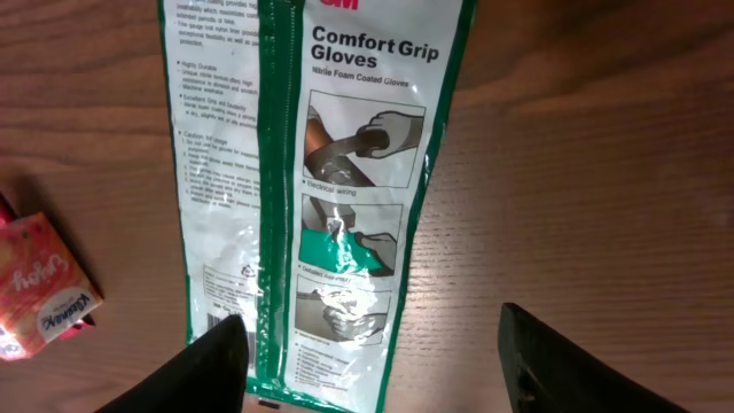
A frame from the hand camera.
How far off is the green packet from the hand's fingertips?
(a) 0.538 m
(b) 0.108 m
(c) 0.315 m
(d) 0.184 m
=> b
In order to align with the orange box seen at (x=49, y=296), should the arm translate left or right?
(a) right
(b) left
=> b
How far in front of the tool tip does the orange box sit along the gripper's axis, ignoring sideways offset?
(a) 0.112 m
(b) 0.075 m
=> a
